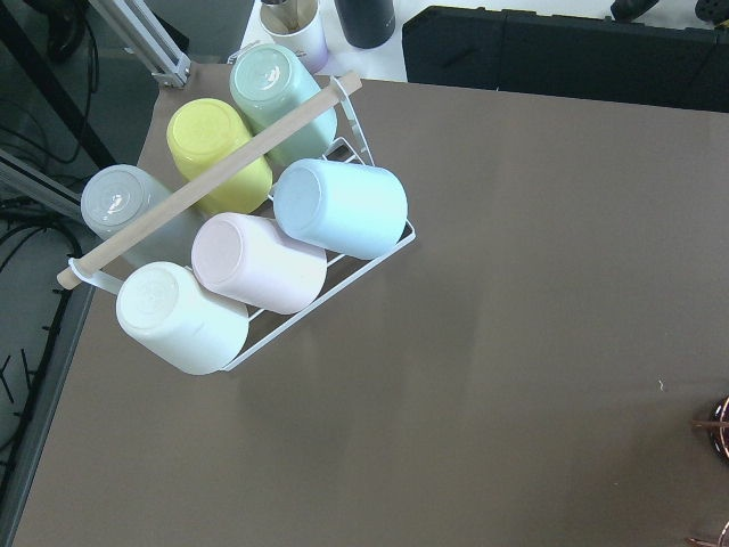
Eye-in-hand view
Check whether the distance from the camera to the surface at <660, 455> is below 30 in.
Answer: yes
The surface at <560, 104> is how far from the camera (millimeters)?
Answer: Maybe 521 mm.
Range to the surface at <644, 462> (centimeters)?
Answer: That's 42.7 cm.
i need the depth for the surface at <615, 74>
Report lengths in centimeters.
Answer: 52.3 cm or so.
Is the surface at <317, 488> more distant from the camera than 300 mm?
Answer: yes
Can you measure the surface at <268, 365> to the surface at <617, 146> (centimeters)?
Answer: About 39.0 cm apart.
